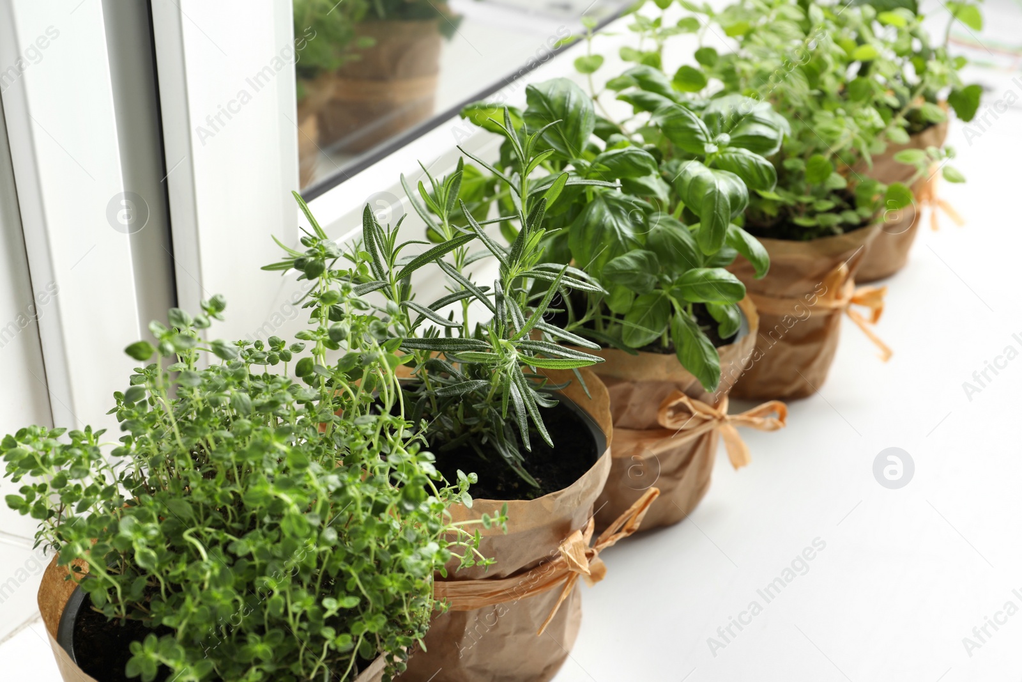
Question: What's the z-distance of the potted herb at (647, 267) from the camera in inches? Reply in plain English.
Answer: Depth: 30.4in.

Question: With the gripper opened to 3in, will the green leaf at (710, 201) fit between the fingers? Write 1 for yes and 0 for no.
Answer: 1

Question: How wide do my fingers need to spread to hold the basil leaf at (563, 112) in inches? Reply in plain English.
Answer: Close to 1.8in.

